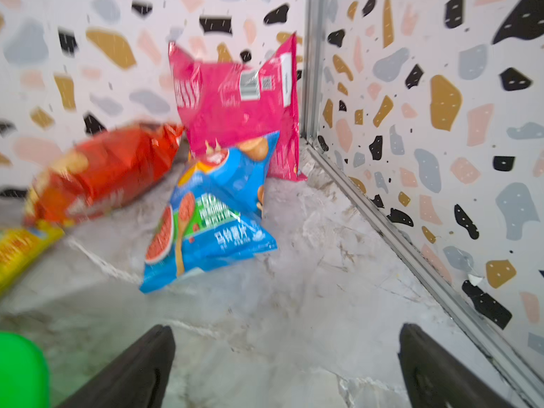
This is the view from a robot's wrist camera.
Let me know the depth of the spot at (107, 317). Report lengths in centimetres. Looks like 28.3 centimetres.
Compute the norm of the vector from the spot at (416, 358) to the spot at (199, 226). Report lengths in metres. The distance is about 0.224 metres.
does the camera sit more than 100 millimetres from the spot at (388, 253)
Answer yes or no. Yes
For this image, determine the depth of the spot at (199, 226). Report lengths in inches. Roughly 10.3 inches from the viewpoint.
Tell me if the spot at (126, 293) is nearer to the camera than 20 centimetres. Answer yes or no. No
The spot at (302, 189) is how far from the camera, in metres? Approximately 0.412 metres.
